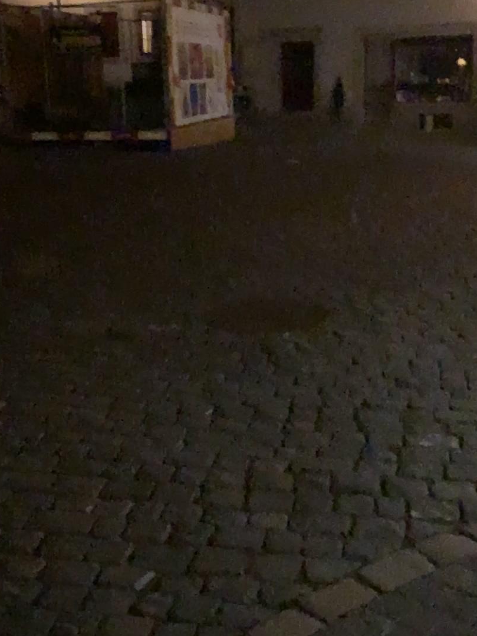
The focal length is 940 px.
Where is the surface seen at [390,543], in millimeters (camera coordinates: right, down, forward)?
(452, 671, 2816)

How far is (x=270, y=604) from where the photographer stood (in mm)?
2533

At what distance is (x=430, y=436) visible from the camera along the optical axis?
11.6 feet

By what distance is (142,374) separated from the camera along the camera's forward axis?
14.1 ft

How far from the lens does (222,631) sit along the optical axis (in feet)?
7.95

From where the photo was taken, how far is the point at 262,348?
4.61 m

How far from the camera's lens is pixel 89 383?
4.20 metres

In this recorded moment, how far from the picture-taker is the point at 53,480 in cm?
328

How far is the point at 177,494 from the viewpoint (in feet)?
10.5

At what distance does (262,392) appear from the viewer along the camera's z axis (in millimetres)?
4057
